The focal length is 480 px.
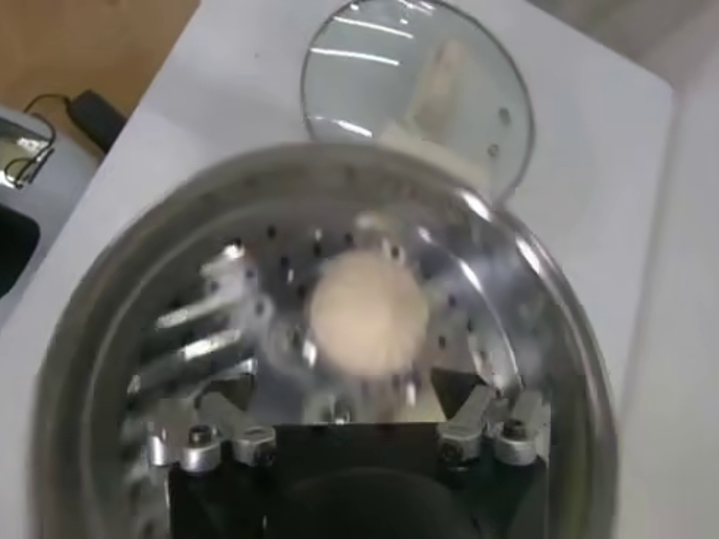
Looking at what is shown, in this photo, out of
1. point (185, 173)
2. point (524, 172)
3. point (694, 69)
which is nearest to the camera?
point (185, 173)

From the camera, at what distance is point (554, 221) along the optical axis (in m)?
0.573

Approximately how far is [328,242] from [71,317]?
0.163 m

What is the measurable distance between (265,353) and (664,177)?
58.5 cm

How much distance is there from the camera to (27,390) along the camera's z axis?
38.4 cm

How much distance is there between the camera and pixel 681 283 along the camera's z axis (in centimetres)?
53.9

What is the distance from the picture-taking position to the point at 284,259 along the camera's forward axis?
12.50 inches

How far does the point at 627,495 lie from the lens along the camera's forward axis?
49.0 cm

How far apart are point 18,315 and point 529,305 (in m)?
0.409

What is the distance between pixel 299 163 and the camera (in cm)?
27.1

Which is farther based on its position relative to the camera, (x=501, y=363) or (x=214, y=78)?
(x=214, y=78)

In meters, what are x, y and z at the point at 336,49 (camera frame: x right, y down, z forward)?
(-0.027, -0.249, 0.547)

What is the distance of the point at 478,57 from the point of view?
0.600m

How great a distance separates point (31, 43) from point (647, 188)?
1.412 meters

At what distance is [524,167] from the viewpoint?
0.579m

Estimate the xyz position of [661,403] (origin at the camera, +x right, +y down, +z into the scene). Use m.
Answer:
(0.302, 0.134, 0.496)

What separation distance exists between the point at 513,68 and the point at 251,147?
34.4 cm

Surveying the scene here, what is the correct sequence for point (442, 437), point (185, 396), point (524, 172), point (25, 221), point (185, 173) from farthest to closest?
point (25, 221) > point (524, 172) > point (185, 173) > point (185, 396) > point (442, 437)

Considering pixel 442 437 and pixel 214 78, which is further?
pixel 214 78

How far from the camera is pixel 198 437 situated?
0.149 meters

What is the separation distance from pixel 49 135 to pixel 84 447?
0.927m

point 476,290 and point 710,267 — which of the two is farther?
point 710,267

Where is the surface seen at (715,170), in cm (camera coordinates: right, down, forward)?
(39.6, -11.0, 56.0)
